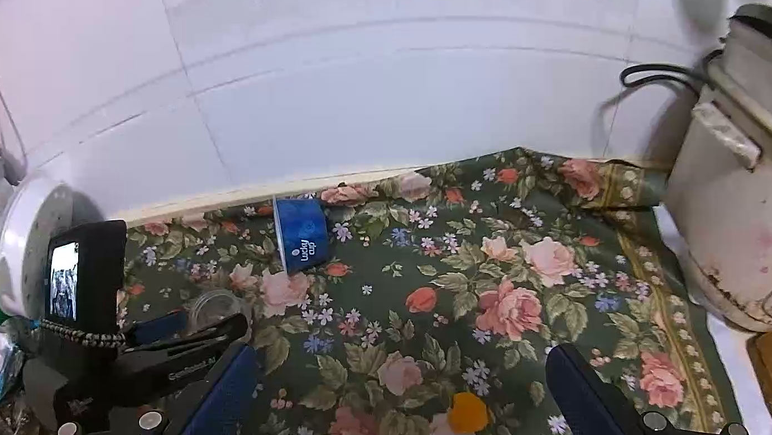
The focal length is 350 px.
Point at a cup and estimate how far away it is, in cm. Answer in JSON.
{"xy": [217, 307], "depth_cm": 30.3}
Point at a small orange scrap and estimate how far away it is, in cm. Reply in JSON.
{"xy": [469, 411], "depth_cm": 22.8}
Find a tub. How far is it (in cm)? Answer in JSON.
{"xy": [300, 239], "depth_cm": 28.9}
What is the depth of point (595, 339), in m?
0.252
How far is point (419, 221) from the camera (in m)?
0.360
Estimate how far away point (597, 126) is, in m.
0.316
